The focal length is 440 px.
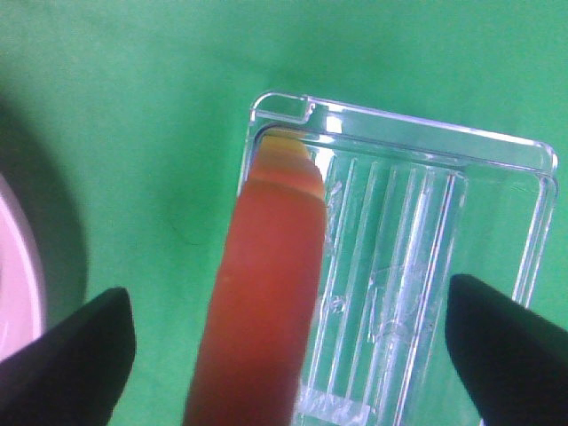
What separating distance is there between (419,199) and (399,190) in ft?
0.04

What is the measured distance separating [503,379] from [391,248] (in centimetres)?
14.2

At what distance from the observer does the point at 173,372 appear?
220mm

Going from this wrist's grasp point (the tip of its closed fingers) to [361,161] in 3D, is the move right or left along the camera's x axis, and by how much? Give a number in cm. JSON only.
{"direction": "right", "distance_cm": 3.9}

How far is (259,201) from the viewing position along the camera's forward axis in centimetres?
8.9

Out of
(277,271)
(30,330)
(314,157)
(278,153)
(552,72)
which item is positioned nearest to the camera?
(277,271)

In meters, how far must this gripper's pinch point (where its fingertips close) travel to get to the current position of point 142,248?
0.11

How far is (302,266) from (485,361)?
0.05m

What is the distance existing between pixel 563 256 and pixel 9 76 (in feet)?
0.99

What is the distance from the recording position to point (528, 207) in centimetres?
25.3

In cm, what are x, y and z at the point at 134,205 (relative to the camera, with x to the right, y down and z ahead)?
(-6.8, 0.4, 20.1)

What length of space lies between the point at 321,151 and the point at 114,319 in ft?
0.45

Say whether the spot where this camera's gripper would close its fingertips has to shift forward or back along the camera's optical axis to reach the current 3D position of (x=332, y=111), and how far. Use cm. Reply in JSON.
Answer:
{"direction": "forward", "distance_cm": 5.3}

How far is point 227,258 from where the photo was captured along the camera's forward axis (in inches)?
3.29

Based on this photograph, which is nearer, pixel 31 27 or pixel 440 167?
pixel 31 27

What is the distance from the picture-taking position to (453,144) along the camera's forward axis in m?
0.18

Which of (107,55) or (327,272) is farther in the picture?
(327,272)

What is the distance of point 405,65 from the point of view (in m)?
0.22

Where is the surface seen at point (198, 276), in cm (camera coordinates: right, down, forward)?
(-4.1, 3.8, 21.4)

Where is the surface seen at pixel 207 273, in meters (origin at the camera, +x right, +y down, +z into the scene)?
(-0.037, 0.037, 0.215)

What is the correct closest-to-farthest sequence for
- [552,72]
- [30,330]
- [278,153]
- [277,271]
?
1. [277,271]
2. [278,153]
3. [30,330]
4. [552,72]

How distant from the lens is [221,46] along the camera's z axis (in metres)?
0.20

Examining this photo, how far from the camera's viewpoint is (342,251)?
230mm

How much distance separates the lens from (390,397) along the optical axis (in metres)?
0.25

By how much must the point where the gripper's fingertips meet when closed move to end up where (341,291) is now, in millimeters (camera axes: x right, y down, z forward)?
(30, 19, 113)

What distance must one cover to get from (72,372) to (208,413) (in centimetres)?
3.0

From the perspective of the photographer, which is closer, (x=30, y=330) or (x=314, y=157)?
(x=30, y=330)
